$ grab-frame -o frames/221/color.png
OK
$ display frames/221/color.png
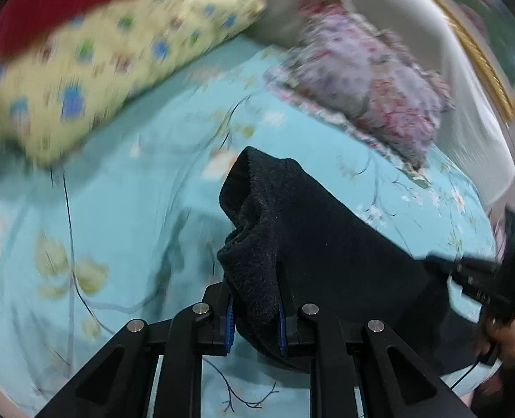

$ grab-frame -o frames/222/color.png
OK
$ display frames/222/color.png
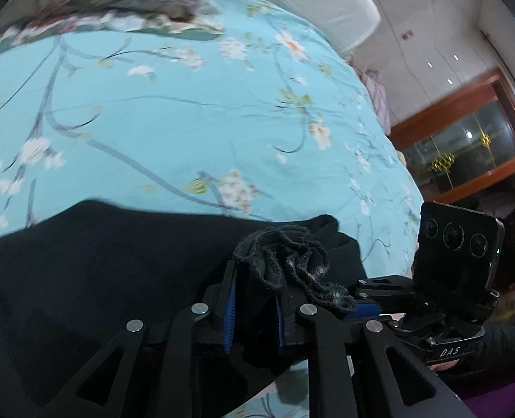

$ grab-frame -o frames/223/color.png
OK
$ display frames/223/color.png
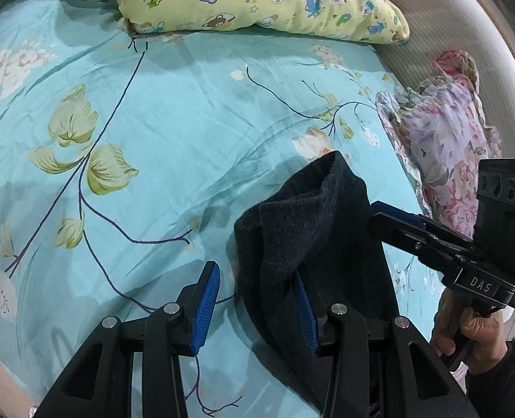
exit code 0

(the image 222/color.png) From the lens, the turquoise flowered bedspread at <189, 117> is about 19 cm away.
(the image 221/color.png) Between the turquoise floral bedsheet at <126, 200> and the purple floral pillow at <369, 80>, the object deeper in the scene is the purple floral pillow.
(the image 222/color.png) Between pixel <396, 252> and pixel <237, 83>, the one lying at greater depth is pixel <396, 252>.
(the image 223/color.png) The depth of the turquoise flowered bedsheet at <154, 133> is 12 cm.
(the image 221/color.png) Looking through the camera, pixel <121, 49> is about 16 cm away.
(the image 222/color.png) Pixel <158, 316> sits 10 cm from the camera.
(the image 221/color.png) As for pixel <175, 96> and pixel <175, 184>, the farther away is pixel <175, 96>.
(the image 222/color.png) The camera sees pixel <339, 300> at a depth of 11 cm.
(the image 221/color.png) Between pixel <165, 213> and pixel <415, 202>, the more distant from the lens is pixel <415, 202>.
